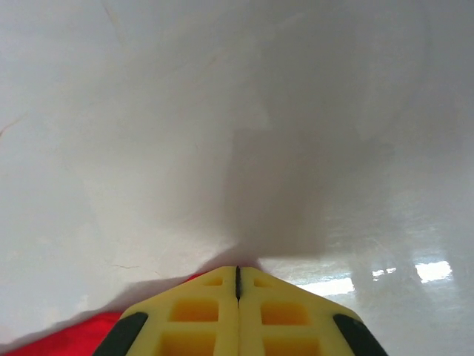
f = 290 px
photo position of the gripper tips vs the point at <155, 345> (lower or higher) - higher
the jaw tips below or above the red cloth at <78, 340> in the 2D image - above
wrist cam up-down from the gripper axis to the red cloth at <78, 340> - 0.056 m down
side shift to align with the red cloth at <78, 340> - 0.075 m to the left
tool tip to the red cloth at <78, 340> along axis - 0.016 m
